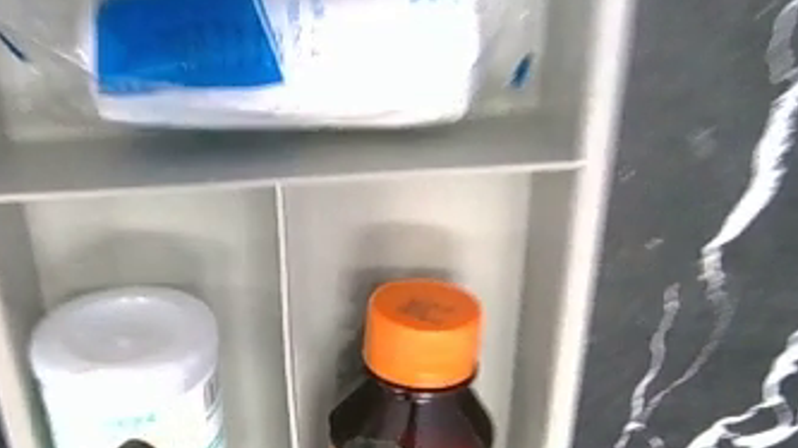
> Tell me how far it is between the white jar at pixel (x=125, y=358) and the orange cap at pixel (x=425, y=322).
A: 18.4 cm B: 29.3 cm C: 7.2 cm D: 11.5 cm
C
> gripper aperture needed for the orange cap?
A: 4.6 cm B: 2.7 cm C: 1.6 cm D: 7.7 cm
B
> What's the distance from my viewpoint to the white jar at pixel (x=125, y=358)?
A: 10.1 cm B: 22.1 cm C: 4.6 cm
B
